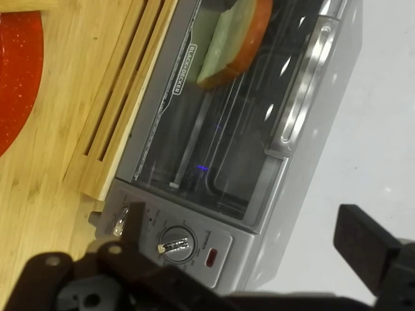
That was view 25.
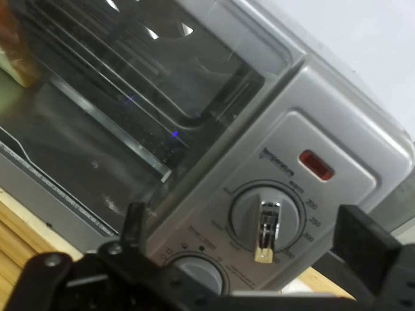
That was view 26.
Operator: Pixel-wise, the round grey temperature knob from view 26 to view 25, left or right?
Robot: Left
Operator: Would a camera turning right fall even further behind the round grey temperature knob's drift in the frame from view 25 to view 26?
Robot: No
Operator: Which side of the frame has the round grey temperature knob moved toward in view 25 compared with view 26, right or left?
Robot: Left
